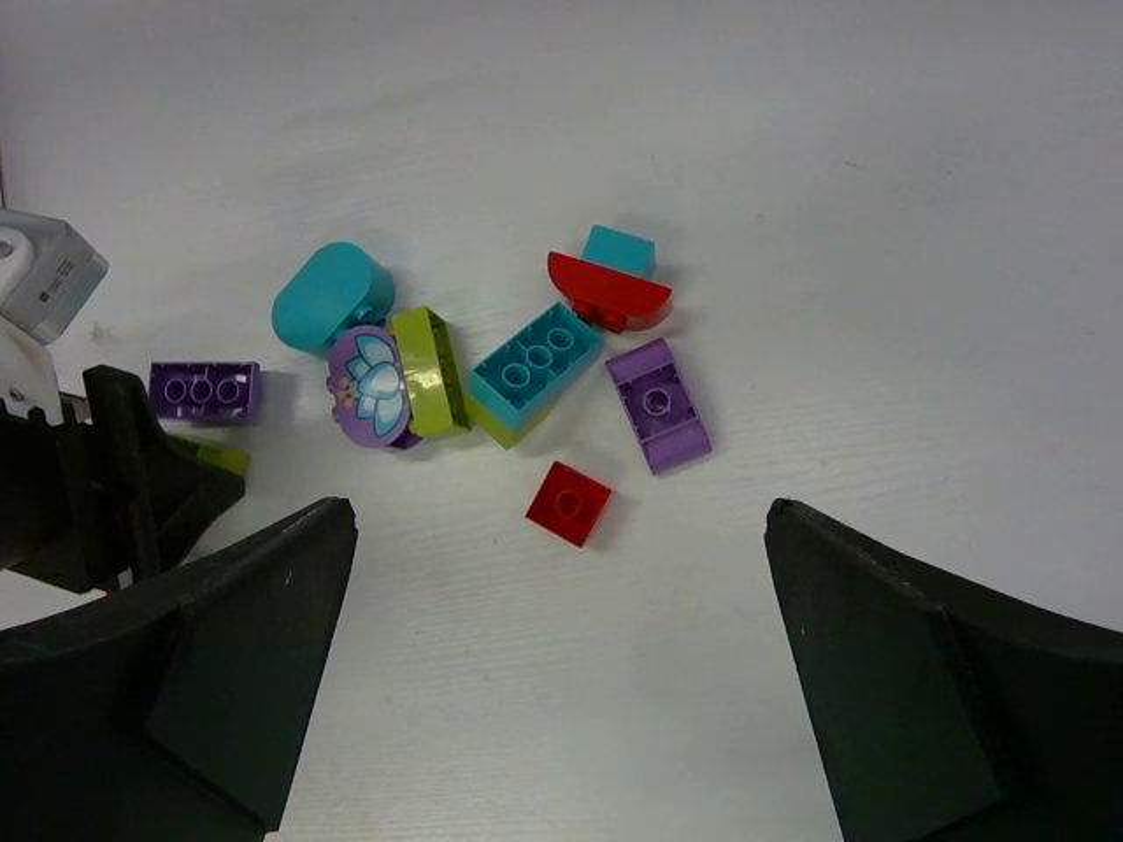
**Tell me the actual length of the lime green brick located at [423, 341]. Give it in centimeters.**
6.5 centimeters

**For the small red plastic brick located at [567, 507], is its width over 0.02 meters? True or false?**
True

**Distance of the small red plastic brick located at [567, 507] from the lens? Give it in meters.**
0.334 meters

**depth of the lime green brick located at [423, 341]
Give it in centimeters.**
34.2 centimeters

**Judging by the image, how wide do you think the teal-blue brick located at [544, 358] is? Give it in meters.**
0.035 meters

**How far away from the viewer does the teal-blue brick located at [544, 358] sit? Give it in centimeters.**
33.6 centimeters

